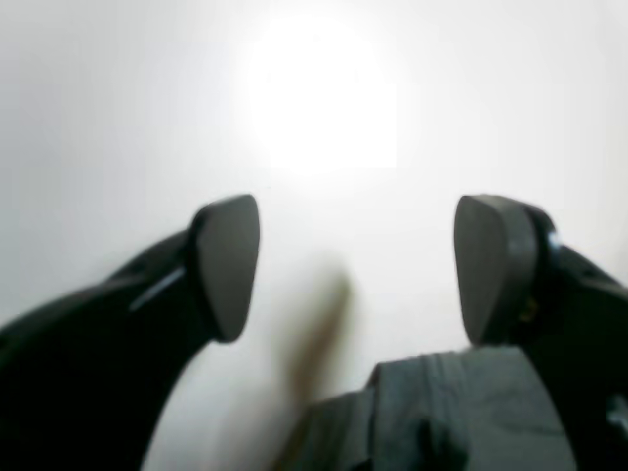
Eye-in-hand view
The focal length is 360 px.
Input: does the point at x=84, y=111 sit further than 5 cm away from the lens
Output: Yep.
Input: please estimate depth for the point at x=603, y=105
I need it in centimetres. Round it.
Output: About 22 cm from the camera.
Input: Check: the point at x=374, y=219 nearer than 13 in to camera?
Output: Yep.
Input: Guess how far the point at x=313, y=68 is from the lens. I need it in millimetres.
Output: Estimated at 150 mm.
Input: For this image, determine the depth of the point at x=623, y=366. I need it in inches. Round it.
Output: Maybe 2 in.
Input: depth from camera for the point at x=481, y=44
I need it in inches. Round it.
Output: Looks like 7 in.
